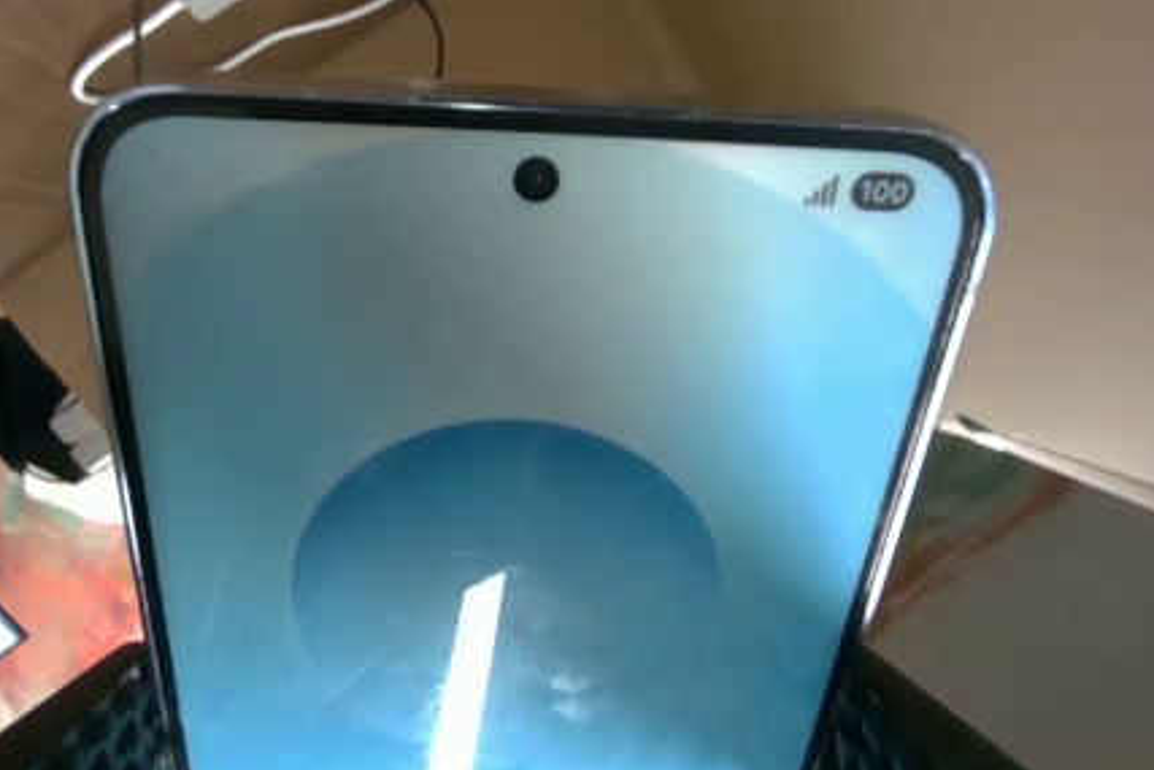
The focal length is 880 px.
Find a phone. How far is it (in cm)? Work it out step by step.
Location: (528, 347)
Opposite edges: (122, 475), (914, 475)
Size in pixels = 914 - 122 = 792 px
True size ≈ 7.0 cm
Distance = focal length × true size / size in pixels = 880 × 7.0 / 792 = 7.8 cm
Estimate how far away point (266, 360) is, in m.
0.07
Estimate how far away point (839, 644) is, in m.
0.09
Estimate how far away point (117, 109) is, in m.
0.07
